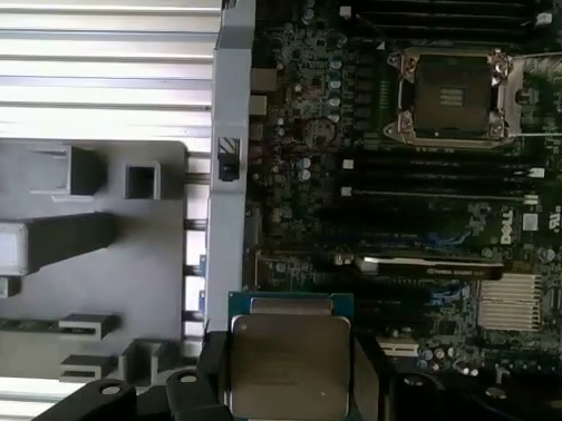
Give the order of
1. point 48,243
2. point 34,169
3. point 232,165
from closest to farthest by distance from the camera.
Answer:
1. point 232,165
2. point 48,243
3. point 34,169

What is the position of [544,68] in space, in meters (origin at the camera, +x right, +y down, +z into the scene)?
(0.205, -0.111, 0.353)

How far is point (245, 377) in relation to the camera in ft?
0.512

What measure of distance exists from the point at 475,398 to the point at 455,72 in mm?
297

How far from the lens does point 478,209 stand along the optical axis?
356mm

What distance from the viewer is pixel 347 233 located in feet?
1.159

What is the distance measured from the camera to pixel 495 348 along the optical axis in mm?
360

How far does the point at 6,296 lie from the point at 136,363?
0.124 metres

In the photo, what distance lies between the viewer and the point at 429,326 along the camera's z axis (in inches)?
14.09

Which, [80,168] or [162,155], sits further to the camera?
[162,155]

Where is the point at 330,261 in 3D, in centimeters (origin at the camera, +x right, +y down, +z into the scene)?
(3.8, 3.9, 34.6)

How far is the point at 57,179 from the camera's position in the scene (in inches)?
14.24

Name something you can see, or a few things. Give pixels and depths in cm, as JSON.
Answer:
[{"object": "motherboard", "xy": [367, 221], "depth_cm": 35.3}, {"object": "cpu", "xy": [288, 370], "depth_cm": 15.6}]

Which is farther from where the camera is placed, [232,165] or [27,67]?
[27,67]

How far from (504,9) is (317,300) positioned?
0.311m

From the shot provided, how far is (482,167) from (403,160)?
63mm

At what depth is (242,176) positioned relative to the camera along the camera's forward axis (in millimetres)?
200

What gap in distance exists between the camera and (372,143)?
1.150 ft
